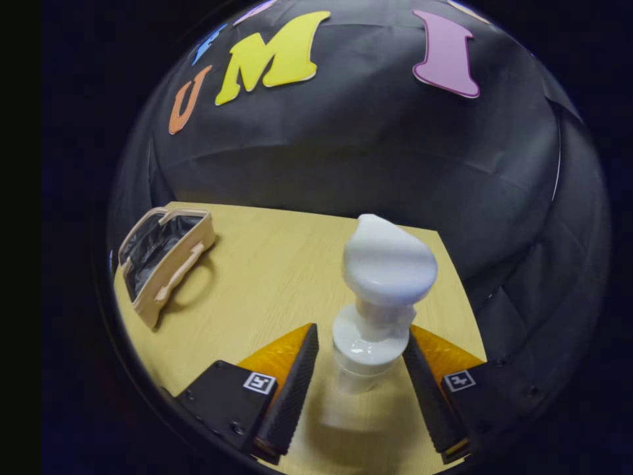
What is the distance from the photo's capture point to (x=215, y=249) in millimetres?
443

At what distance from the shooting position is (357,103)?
425 millimetres

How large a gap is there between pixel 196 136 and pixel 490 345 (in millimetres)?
1396

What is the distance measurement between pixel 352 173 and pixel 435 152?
0.225 meters

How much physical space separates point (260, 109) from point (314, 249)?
1.539 feet

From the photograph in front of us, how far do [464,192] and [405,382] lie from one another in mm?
541

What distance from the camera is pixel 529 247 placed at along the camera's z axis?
1.559 feet

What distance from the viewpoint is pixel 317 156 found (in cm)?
53.7

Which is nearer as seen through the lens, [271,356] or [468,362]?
[468,362]

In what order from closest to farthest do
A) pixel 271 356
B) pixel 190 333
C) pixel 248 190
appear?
1. pixel 271 356
2. pixel 190 333
3. pixel 248 190

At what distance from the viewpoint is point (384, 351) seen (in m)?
0.103

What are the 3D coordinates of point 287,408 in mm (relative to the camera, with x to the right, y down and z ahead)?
(-18, 83, 66)

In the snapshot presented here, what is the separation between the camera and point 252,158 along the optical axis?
0.589 m

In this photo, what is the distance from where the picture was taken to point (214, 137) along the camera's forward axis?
0.578 meters

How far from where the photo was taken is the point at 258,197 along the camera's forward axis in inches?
26.09

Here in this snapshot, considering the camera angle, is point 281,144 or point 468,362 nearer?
point 468,362

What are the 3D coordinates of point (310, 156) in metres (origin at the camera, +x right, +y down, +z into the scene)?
(-0.024, -0.246, 0.542)

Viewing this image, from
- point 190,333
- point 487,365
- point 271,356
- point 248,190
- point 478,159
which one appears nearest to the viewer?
point 487,365

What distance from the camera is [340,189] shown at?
22.66 inches

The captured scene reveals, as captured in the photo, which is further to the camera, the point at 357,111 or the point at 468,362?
the point at 357,111

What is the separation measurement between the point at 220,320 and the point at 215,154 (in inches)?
23.21

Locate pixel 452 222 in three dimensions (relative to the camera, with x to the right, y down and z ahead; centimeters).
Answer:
(38.8, -5.9, 54.0)

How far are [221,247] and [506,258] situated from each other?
0.884 m
